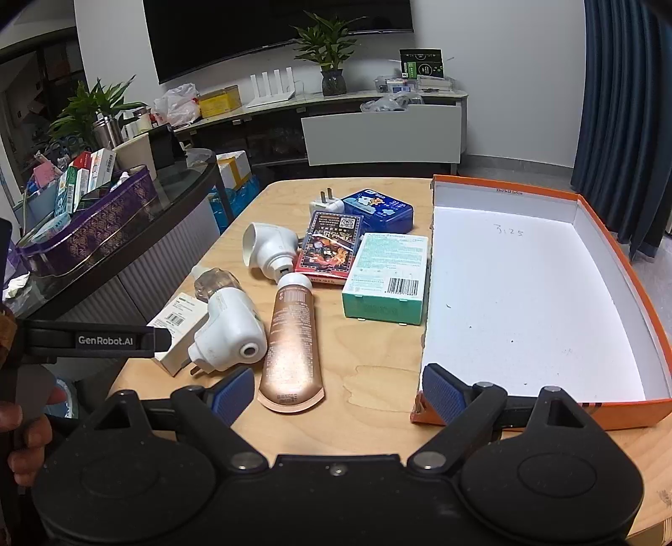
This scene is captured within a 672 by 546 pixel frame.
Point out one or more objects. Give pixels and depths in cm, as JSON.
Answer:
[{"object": "red card box", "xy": [330, 248], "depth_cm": 32.7}, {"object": "blue pack", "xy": [378, 208], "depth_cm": 37.5}, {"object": "orange lid-like box", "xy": [525, 294], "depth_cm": 27.8}, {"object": "copper tube", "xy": [292, 336], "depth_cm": 25.2}, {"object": "green box", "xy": [387, 277], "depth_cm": 27.9}]

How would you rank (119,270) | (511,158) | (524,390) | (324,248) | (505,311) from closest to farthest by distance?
(524,390), (505,311), (324,248), (119,270), (511,158)

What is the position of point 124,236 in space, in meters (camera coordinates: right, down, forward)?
(-0.313, -0.085, 0.378)

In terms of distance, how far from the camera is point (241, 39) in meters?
1.13

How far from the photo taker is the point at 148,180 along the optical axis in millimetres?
448

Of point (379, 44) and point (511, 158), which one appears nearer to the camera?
point (379, 44)

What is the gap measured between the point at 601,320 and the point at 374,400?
0.25 metres

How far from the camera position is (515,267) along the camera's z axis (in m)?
0.31

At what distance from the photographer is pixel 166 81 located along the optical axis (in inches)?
51.23

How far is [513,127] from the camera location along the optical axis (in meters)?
1.28

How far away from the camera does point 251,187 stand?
1316mm

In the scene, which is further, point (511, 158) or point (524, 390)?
point (511, 158)

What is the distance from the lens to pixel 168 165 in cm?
63.7

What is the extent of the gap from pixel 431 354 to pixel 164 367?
0.777 feet

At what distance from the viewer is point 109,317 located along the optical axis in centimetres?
42.5

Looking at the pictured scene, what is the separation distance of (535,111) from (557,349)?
1605mm

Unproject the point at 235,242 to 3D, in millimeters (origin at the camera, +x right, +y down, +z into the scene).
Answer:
(-145, -73, 424)

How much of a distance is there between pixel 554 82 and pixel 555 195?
1.39 meters
